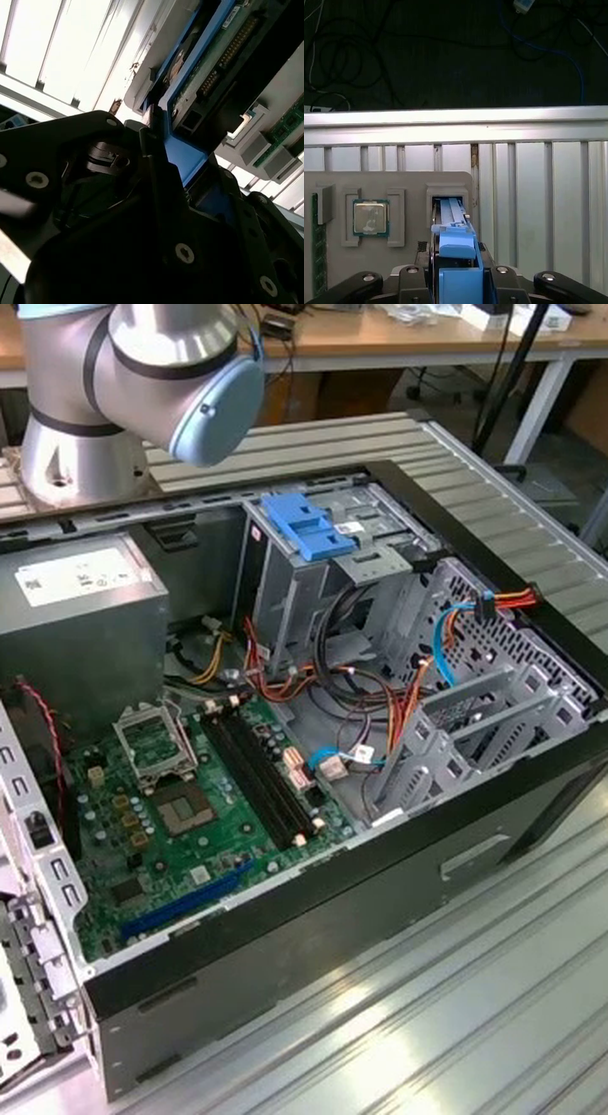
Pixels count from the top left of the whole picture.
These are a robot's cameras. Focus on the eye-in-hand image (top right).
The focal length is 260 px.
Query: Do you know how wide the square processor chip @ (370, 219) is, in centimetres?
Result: About 3.6 cm.
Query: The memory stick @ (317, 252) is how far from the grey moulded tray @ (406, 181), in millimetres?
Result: About 110 mm, straight-line.
